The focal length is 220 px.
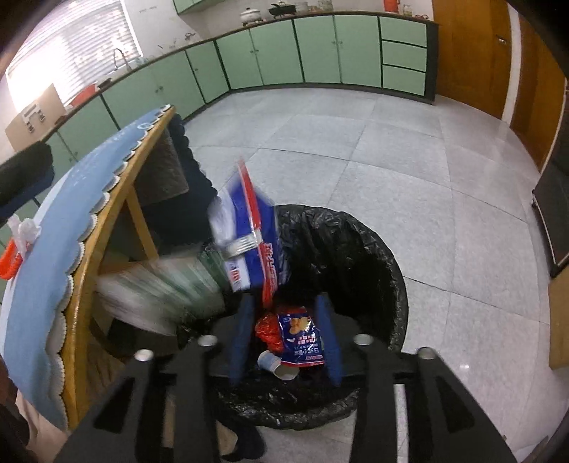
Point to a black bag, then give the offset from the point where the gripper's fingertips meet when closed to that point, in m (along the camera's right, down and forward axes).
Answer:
[376,246], offset (0.138, -0.031, 0.183)

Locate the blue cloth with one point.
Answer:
(42,250)

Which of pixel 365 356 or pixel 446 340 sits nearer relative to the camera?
pixel 365 356

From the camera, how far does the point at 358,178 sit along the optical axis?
0.86 m

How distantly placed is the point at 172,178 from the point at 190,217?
163 mm

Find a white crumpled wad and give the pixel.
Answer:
[24, 228]

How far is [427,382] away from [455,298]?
66.9 centimetres

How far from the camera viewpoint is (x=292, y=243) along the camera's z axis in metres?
0.36

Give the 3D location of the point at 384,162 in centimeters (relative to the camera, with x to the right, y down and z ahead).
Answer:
(46.1, -37.1, 89.1)

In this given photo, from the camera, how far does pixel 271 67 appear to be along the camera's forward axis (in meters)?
1.67

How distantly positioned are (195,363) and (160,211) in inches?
26.68

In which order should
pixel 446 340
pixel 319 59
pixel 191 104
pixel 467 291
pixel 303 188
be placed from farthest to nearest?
pixel 191 104
pixel 319 59
pixel 303 188
pixel 467 291
pixel 446 340

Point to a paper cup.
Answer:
(276, 365)

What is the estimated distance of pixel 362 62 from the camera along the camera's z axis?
1.28m

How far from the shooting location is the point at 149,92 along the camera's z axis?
1277 mm

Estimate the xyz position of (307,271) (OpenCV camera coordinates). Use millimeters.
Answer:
(40, 51, 390)

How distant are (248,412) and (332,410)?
4.16 inches

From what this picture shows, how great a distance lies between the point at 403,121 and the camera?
1.11m

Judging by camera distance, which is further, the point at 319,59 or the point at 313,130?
the point at 319,59

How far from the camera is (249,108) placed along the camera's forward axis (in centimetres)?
158.7

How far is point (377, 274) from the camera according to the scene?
0.31 metres
